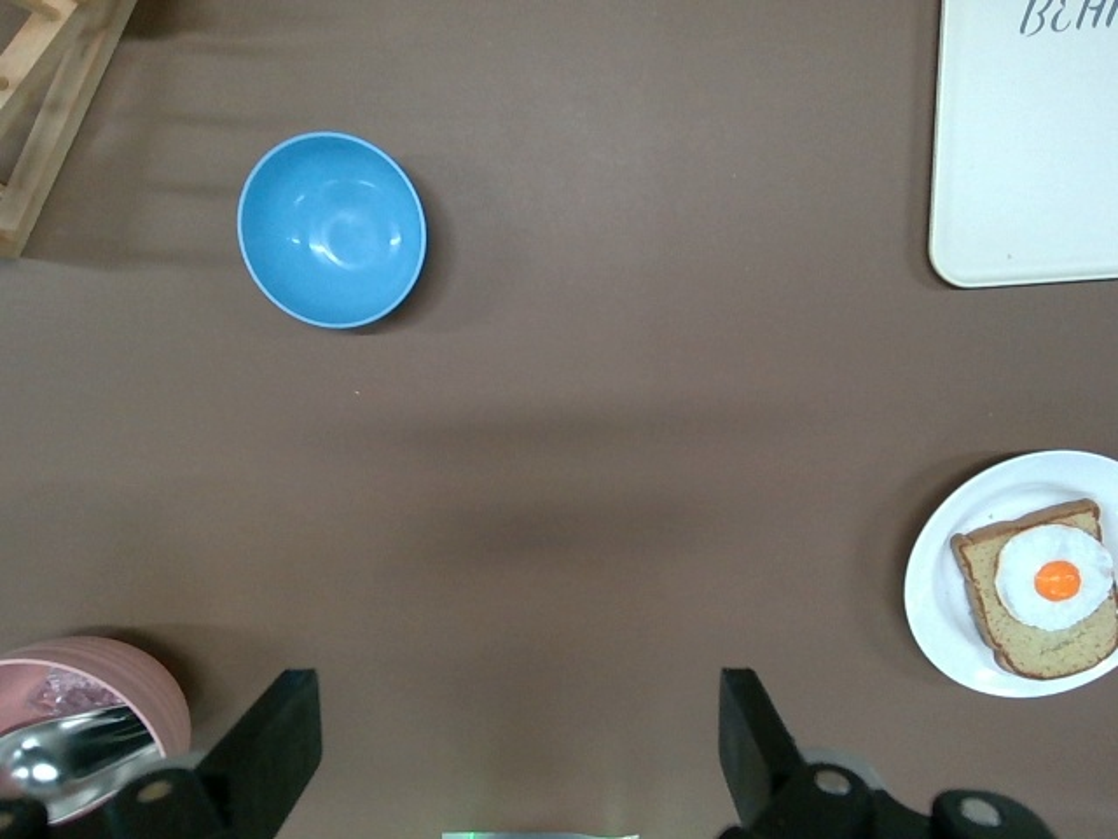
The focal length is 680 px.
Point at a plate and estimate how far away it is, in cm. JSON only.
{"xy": [1022, 485], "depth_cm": 56.1}
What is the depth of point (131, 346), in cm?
55.6
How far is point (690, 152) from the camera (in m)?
0.517
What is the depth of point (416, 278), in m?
0.513
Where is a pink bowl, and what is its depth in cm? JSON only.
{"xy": [117, 665], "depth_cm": 56.9}
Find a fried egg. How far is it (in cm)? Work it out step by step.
Pixel: (1054, 577)
Endpoints: (1055, 525), (1055, 630)
Size in the image = 630 - 525 = 105 px
True size ≈ 9.1 cm
Depth = focal length × true size / size in the image = 680 × 9.1 / 105 = 58.9 cm
